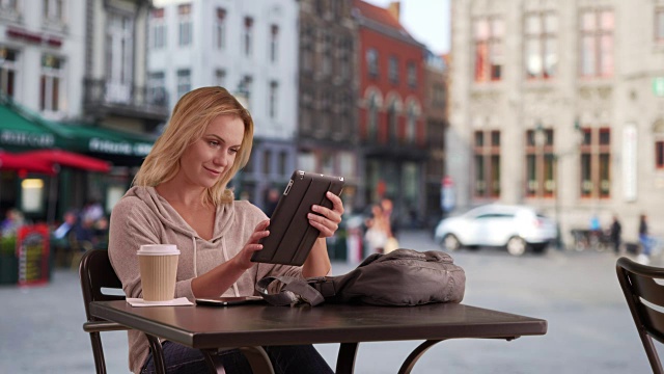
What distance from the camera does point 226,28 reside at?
36062mm

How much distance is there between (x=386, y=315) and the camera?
7.21ft

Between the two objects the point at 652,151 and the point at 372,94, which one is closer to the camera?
the point at 652,151

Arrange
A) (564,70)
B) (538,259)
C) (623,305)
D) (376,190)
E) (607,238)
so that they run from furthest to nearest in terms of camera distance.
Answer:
(376,190) > (564,70) > (607,238) > (538,259) > (623,305)

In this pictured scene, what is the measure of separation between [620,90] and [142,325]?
3102cm

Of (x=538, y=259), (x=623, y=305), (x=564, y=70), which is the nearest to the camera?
(x=623, y=305)

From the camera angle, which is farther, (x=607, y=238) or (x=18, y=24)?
(x=607, y=238)

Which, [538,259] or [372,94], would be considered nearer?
[538,259]

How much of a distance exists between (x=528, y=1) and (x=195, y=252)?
31294mm

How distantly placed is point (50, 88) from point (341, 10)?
2187cm

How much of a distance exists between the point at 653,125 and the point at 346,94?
15.7 metres

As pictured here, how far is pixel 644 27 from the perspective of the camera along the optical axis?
31.2 meters

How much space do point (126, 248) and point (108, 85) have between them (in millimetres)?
22588

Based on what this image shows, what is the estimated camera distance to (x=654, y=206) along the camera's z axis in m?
30.1

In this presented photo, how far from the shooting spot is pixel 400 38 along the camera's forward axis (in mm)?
48719

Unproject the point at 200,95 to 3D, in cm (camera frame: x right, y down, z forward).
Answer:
(-34, -24, 275)

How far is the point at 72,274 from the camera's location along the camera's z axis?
49.2 ft

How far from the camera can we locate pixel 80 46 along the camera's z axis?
23938 mm

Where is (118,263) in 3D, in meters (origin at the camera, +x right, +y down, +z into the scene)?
(-0.55, 0.20, 2.67)

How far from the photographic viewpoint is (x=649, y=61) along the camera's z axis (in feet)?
102

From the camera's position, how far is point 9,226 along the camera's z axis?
1339cm

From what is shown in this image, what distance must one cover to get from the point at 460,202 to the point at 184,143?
31060 millimetres

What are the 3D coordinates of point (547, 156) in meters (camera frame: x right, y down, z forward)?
(6.65, -0.95, 32.28)
